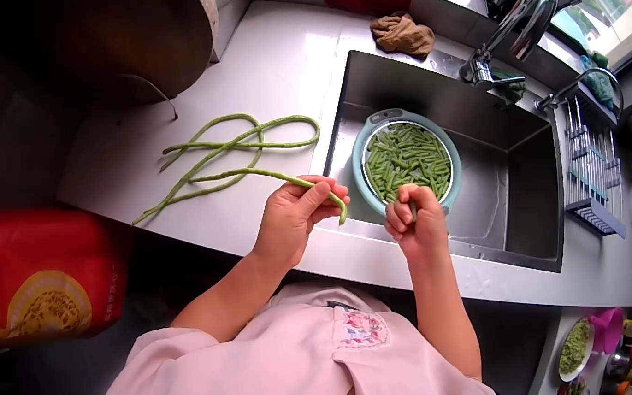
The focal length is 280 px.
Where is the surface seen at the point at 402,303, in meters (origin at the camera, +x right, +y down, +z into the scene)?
(0.158, 0.193, 0.475)

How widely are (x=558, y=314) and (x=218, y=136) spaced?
89.6 centimetres

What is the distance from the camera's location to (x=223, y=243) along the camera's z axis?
46.8 centimetres

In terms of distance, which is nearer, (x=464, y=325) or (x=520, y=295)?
(x=464, y=325)

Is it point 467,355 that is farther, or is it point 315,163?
point 315,163

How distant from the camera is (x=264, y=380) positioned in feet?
0.64

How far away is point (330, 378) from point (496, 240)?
0.66 meters

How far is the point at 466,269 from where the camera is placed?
1.418 ft

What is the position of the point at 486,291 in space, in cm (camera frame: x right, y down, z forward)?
(31.6, 17.1, 43.3)

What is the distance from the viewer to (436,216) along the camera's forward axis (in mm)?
327

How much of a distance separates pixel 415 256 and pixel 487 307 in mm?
732

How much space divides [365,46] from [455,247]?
444mm

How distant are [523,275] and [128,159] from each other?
2.655ft

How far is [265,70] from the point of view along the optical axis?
1.677 ft

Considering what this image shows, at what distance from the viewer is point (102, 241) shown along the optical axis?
17.82 inches

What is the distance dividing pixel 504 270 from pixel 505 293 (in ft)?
0.16

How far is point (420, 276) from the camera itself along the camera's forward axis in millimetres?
338

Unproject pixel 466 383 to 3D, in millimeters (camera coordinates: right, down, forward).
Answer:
(147, 178, 201)

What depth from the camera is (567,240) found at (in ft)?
1.50

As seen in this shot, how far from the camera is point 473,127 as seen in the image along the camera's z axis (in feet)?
2.53
